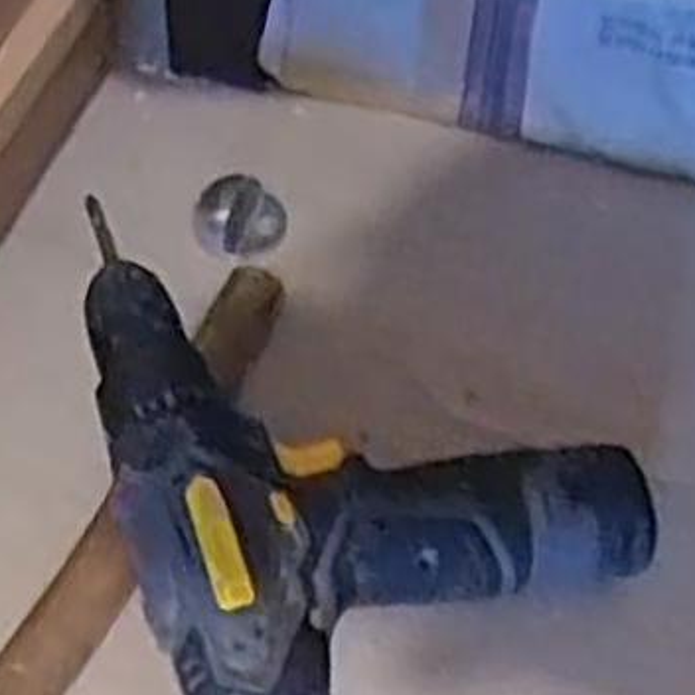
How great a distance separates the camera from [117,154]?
713mm

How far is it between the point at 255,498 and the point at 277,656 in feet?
0.193

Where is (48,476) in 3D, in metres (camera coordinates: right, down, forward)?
(-0.124, 0.053, 0.609)

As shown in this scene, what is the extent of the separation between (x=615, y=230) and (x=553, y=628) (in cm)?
22.3

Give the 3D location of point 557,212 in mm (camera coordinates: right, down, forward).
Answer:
(102, -66, 722)

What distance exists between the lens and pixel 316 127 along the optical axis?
2.456 feet

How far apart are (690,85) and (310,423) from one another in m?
0.236

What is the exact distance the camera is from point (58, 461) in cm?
61.5

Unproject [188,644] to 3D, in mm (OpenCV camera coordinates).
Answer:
(-56, 104, 524)

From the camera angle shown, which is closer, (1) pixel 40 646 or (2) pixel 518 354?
(1) pixel 40 646

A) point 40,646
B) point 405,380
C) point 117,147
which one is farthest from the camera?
point 117,147

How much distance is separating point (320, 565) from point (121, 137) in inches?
10.88

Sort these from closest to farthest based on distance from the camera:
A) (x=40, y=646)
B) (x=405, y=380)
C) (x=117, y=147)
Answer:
1. (x=40, y=646)
2. (x=405, y=380)
3. (x=117, y=147)

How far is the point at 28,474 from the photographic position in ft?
2.000

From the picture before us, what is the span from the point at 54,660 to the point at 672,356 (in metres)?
0.302

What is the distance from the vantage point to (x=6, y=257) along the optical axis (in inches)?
26.66

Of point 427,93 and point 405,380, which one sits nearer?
point 405,380

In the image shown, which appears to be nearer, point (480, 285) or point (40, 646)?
point (40, 646)

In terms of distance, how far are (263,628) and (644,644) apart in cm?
15.2

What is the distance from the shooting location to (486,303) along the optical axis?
678mm

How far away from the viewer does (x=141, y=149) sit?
2.371ft

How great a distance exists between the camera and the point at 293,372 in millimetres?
635

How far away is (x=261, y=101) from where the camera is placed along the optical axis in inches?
29.78
